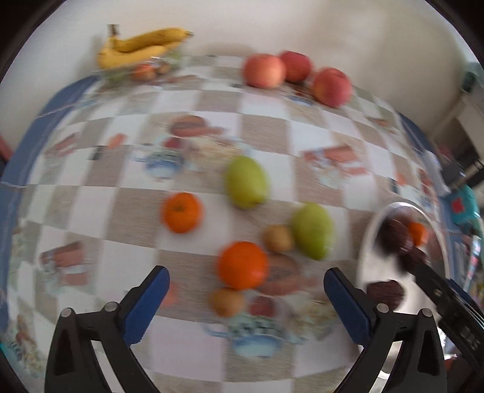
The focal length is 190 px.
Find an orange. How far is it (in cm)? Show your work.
Pixel: (242, 265)
Edge pixels: (217, 265), (268, 265)
Size in pixels = 268 - 217 = 51 px
Actual size ≈ 3.9 cm
Depth = focal length × actual size / size in pixels = 190 × 3.9 / 51 = 14.5 cm
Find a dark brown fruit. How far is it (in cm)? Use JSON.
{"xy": [389, 292], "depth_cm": 14.0}
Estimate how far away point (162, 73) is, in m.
0.27
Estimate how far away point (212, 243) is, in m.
0.17
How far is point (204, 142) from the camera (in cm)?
20.7
